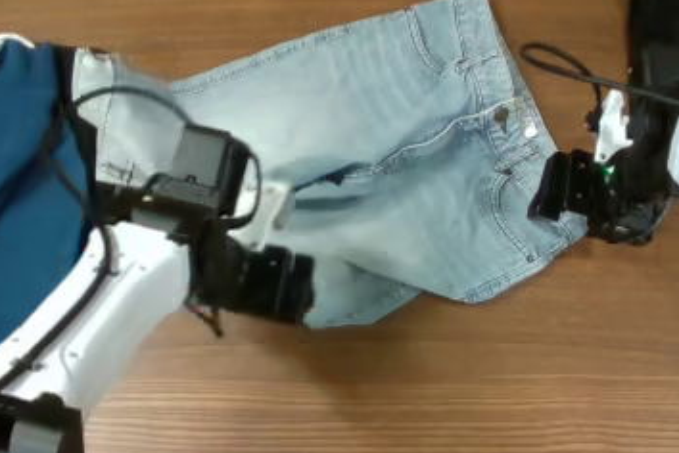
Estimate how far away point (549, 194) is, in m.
0.872
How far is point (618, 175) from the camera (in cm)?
81.8
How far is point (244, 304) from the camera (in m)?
0.781
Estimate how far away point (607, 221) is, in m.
0.860
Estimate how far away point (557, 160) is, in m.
0.881
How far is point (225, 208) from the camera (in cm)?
70.4
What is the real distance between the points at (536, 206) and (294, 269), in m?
0.294
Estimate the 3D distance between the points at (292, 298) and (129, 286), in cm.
25.9
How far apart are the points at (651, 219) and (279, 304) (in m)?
0.385
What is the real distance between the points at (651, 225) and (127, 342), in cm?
55.4
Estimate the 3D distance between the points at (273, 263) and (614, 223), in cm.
34.1
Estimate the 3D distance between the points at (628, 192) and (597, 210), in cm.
5.2
